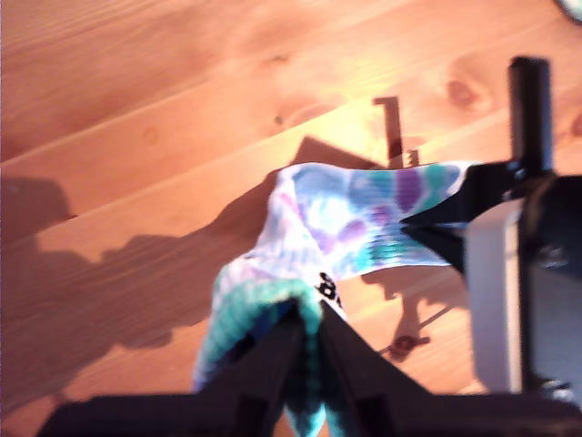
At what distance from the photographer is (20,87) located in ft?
0.82

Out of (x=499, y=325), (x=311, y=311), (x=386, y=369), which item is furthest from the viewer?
(x=499, y=325)

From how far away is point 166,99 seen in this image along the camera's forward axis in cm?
26.4

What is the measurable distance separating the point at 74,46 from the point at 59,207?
0.10 m

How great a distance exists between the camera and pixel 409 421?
0.05 metres

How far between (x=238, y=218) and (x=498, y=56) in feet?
0.72

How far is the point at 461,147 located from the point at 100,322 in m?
0.28

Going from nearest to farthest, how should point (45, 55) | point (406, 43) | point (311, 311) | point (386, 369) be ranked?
1. point (386, 369)
2. point (311, 311)
3. point (45, 55)
4. point (406, 43)

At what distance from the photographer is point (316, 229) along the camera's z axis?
10.85 inches

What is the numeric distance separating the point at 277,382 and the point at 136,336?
0.22 metres

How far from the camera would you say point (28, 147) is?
0.832 feet

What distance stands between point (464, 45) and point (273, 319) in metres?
0.27

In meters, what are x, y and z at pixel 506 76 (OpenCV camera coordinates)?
(0.150, -0.110, 0.302)

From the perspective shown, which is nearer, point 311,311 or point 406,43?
point 311,311

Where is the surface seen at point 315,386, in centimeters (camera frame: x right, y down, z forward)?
(0.4, 4.4, 11.2)

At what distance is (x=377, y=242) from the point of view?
28.8 centimetres

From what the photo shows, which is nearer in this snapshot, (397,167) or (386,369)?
(386,369)

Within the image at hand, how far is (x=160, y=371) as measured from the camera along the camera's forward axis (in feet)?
0.92

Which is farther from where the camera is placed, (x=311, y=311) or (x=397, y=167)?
(x=397, y=167)

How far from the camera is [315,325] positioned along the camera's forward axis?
0.371ft

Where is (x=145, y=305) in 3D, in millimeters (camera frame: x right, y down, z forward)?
(-104, 53, 275)

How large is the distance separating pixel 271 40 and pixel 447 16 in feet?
0.41

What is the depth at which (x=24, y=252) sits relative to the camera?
259mm
